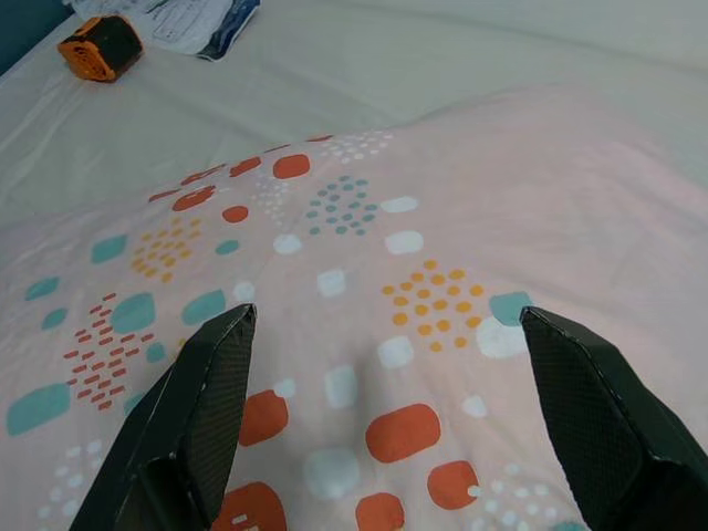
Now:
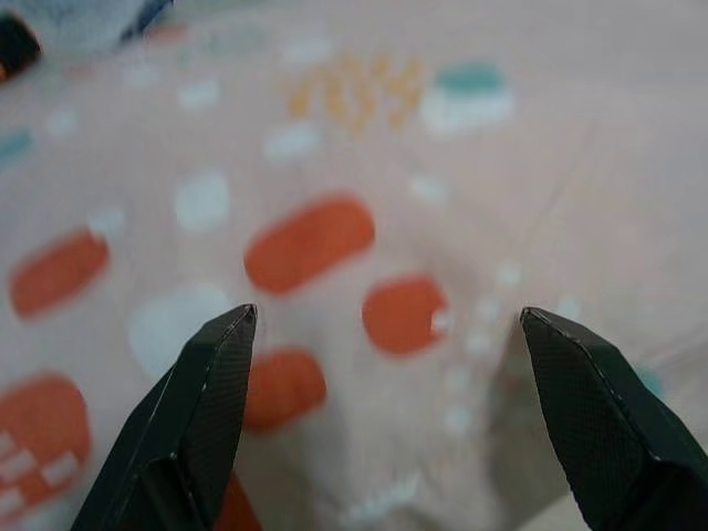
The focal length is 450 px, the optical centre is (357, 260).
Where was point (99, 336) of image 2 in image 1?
[288, 470]
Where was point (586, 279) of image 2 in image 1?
[550, 475]
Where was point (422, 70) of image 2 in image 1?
[479, 287]
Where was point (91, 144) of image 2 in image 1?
[263, 314]
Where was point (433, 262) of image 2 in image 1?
[467, 454]
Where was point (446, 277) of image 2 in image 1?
[473, 464]
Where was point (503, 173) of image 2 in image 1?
[517, 395]
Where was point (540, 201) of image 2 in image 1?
[534, 420]
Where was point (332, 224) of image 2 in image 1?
[414, 418]
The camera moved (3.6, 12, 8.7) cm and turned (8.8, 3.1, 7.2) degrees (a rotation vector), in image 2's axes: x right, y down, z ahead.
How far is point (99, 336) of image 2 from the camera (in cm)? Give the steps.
In image 1: (288, 470)
Lens distortion: small
With the camera's turn undone = (288, 470) rotated by (-8.8, -3.1, -7.2) degrees = (290, 573)
Parallax in y = 573 - 336 = 237 px
Pixels from centre = 573 - 260 = 313 px
Depth = (focal length · move down - pixels from centre · move ahead) / parallax = (450 · 12 - 313 · 8.7) / 237 = (5400 - 2723.1) / 237 = 2676.9 / 237 = 11.3 cm
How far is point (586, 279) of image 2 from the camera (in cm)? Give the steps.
In image 1: (550, 475)
Lens distortion: small
With the camera's turn undone = (550, 475) rotated by (-8.8, -3.1, -7.2) degrees = (568, 533)
Parallax in y = 533 - 279 = 254 px
Pixels from centre = 533 - 260 = 273 px
Depth = (focal length · move down - pixels from centre · move ahead) / parallax = (450 · 12 - 273 · 8.7) / 254 = (5400 - 2375.1) / 254 = 3024.9 / 254 = 11.9 cm
